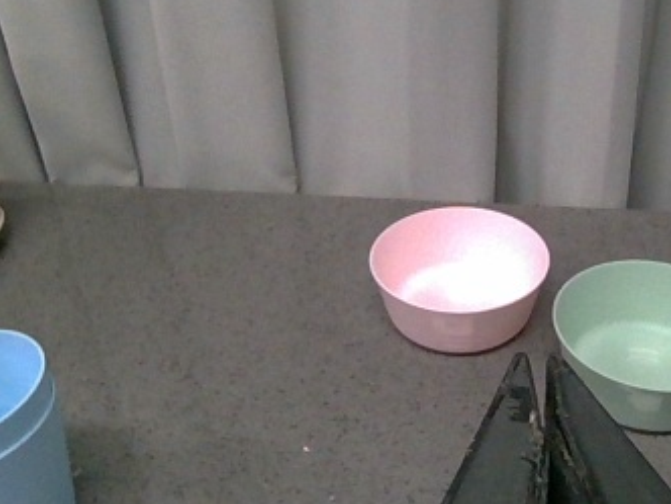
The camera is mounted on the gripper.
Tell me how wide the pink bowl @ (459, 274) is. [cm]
11
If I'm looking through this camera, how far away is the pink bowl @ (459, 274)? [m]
0.60
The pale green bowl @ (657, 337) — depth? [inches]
21
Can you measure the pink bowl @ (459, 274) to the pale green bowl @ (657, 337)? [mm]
150
